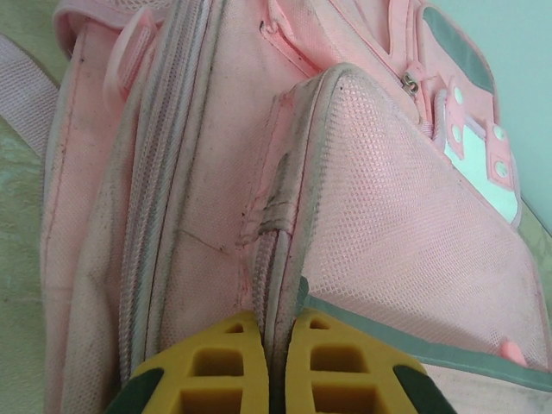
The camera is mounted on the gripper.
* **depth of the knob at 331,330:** not in view
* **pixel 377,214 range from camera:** 0.118 meters
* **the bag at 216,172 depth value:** 0.110 meters
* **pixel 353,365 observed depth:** 0.071 meters
